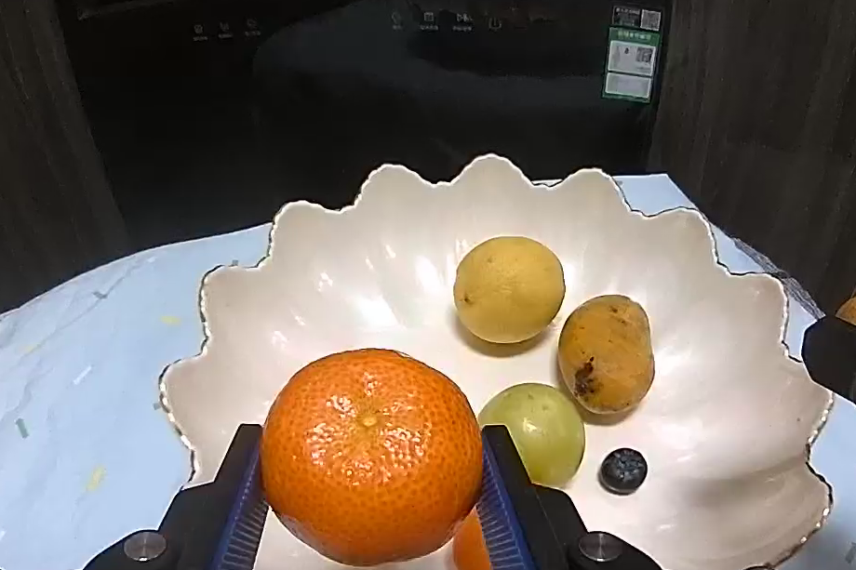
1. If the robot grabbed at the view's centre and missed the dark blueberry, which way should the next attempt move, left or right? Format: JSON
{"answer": "right"}
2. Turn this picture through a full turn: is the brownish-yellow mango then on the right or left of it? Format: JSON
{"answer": "right"}
